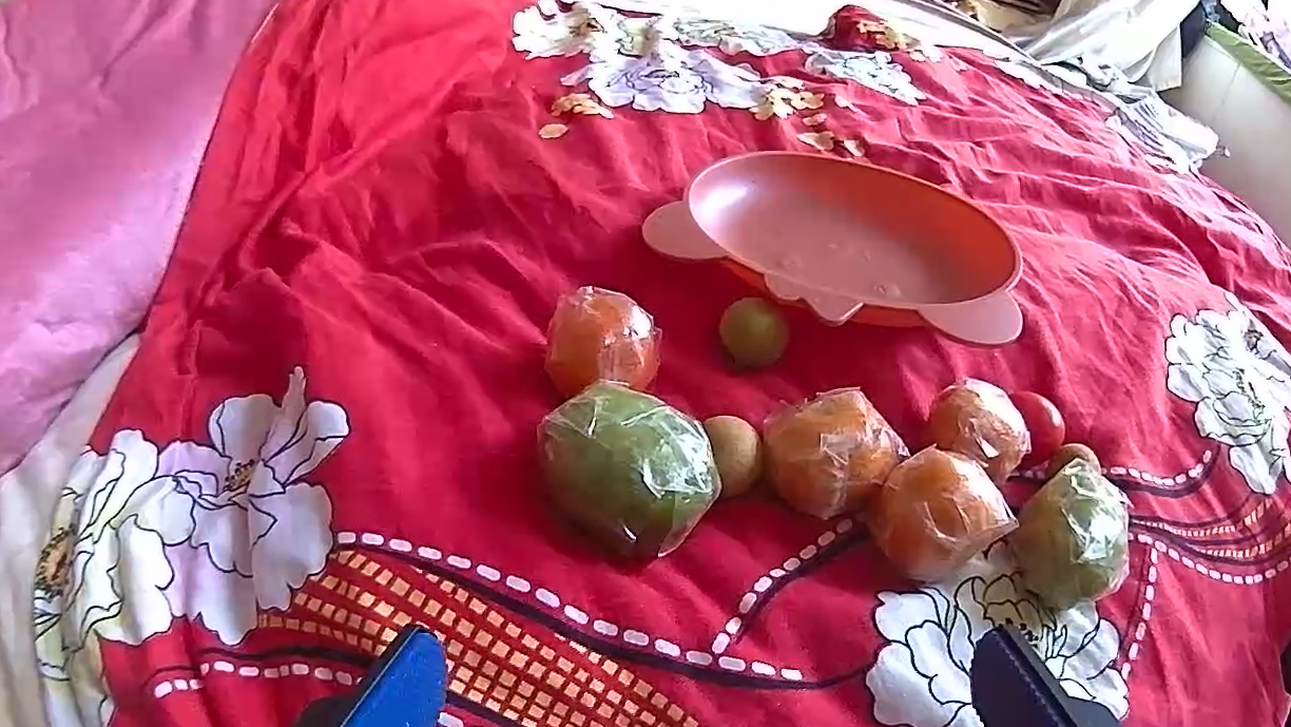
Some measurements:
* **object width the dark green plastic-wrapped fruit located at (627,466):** 5.0 centimeters
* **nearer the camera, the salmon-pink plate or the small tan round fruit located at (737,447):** the small tan round fruit
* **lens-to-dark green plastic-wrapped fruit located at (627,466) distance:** 17.4 centimeters
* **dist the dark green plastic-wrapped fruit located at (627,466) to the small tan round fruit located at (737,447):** 4.5 centimeters
